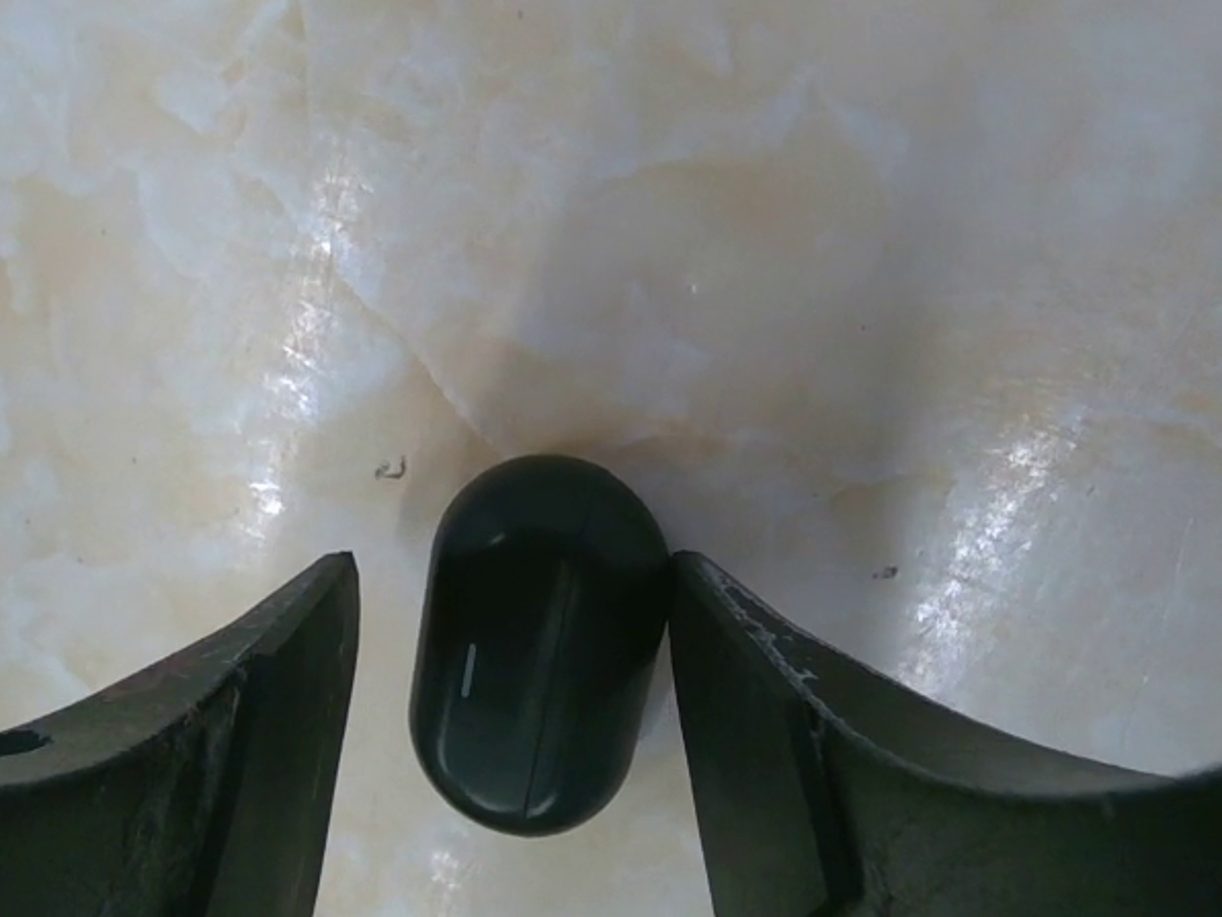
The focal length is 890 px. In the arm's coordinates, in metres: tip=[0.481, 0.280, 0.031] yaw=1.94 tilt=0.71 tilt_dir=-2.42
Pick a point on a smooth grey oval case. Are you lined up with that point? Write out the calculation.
Smooth grey oval case: pixel (546, 606)
Spot straight below the gripper: (514, 569)
Offset right in the picture: about 0.010 m
Offset up in the picture: about 0.000 m
Picture right, in the arm's axes = (cos(yaw), sin(yaw)) = (cos(1.94), sin(1.94)) = (-0.361, 0.933)
Picture up, in the arm's axes = (-sin(yaw), cos(yaw)) = (-0.933, -0.361)
Move = offset right * picture right + offset up * picture up = 0.010 * (-0.361, 0.933) + 0.000 * (-0.933, -0.361) = (-0.004, 0.009) m
Goal = tip + move = (0.481, 0.280) + (-0.004, 0.009) = (0.477, 0.289) m
Distance to move = sqrt((-0.004)^2 + 0.009^2) = 0.010 m
Lined up (within 0.02 m)? 0.010 < 0.02, so yes
